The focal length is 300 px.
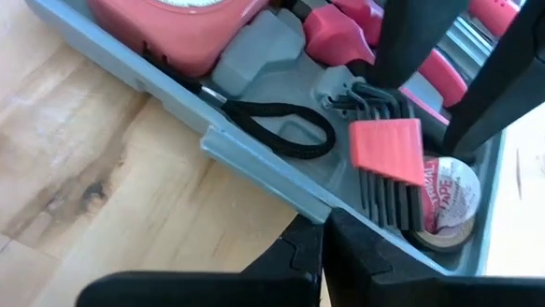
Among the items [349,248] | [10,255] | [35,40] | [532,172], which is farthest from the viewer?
[532,172]

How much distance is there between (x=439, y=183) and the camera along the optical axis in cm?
11.9

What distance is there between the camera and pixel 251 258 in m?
0.12

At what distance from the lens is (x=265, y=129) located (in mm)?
119

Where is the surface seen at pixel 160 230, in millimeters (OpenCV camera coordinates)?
(-40, 27, 108)

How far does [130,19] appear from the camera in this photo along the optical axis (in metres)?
0.10

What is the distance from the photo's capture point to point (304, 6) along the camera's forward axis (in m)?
0.14

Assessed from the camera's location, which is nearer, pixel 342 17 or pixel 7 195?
pixel 7 195

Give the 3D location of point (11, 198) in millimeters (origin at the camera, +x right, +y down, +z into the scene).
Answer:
(-80, 14, 95)

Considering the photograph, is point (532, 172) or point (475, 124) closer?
point (475, 124)

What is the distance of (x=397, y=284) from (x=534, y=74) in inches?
2.90

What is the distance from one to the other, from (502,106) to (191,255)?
0.369ft

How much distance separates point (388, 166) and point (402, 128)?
1.5 centimetres

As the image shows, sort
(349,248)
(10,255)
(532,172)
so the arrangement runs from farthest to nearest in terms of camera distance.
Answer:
(532,172), (10,255), (349,248)

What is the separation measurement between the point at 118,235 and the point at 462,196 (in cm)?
13.0

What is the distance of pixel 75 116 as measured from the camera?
109mm

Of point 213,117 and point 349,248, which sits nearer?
point 349,248

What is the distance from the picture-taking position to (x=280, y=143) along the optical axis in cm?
12.0

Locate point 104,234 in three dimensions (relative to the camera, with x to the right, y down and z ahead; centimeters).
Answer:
(-5.6, 2.7, 10.1)

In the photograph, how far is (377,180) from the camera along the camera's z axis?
0.371 feet

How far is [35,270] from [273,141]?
86 mm

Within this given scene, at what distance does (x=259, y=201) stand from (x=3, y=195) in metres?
0.08

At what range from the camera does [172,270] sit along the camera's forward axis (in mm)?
105
